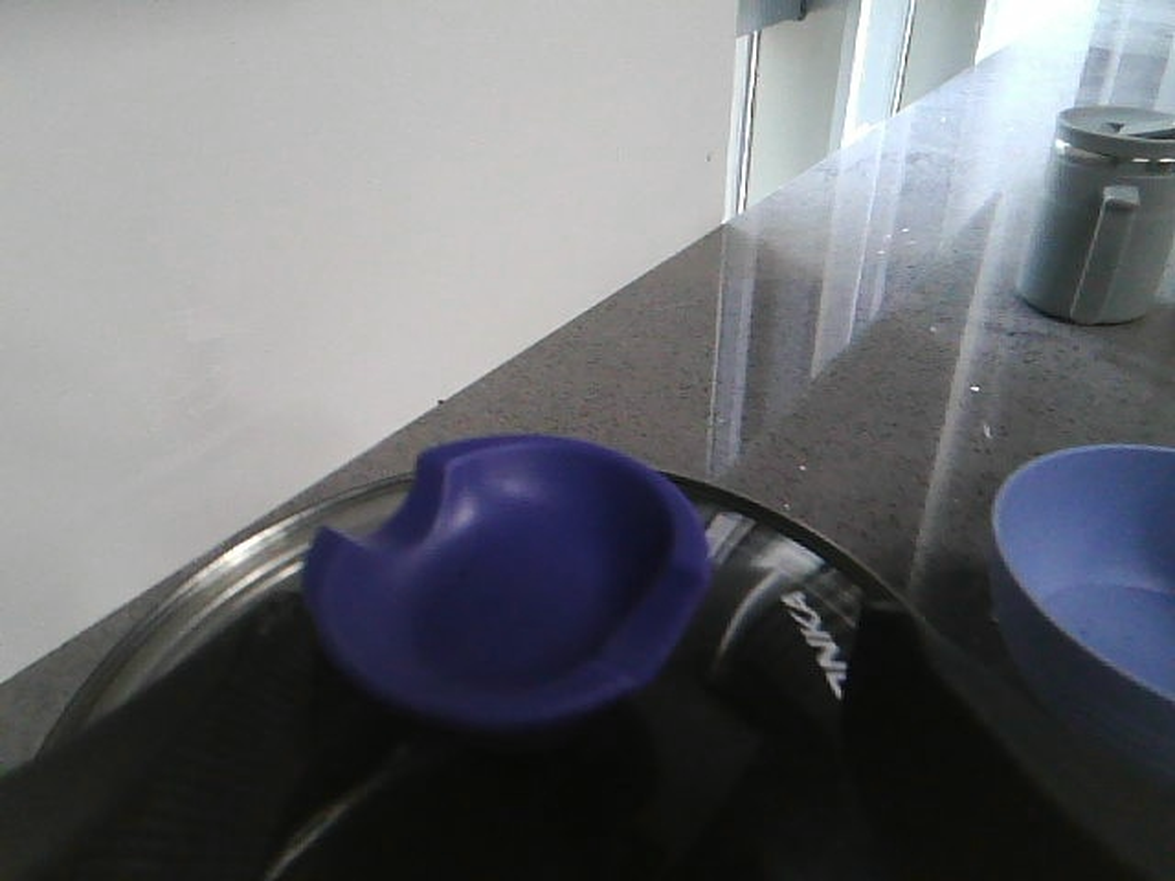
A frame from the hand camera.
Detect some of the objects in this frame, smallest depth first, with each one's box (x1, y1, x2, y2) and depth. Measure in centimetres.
- blue bowl: [303, 435, 711, 732], 14.0 cm
- blue bowl: [991, 444, 1175, 776], 38.7 cm

